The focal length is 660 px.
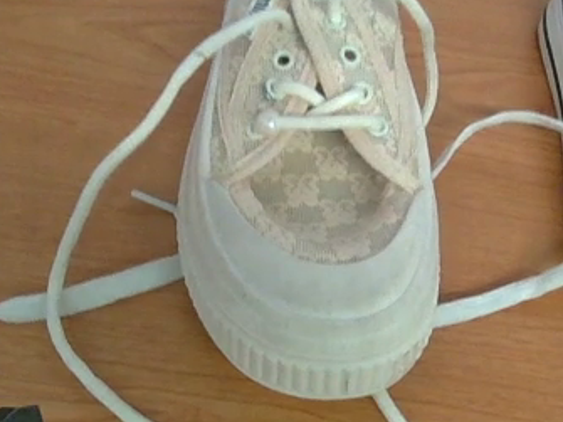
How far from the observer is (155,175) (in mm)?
285

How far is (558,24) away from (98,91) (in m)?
0.235

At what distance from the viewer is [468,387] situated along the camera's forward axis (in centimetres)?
24.9

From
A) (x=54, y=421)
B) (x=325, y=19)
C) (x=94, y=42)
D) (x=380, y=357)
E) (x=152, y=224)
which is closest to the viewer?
(x=380, y=357)

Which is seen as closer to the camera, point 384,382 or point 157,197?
point 384,382

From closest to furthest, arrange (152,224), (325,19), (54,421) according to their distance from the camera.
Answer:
(54,421)
(325,19)
(152,224)

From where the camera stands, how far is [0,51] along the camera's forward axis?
1.016 ft

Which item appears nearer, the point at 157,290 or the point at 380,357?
the point at 380,357

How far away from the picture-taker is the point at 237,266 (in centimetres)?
21.1

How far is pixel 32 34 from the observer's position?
317 millimetres

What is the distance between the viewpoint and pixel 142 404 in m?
0.234

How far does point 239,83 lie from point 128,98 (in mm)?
76

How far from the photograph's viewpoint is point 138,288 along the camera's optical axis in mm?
254

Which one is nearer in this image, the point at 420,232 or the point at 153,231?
the point at 420,232

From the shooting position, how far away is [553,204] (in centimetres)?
29.8

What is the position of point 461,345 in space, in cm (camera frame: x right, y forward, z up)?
(7.2, 25.7, -5.4)

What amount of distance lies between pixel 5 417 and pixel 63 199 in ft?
0.629

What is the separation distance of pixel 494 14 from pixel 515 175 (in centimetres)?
11.1

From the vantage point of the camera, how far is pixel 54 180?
27.7cm

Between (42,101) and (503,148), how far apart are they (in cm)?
21.3

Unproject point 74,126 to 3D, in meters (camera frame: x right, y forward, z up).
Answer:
(-0.088, 0.292, 0.036)

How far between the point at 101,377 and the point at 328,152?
11.3cm

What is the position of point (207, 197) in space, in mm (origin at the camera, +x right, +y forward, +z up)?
(-25, 228, 5)
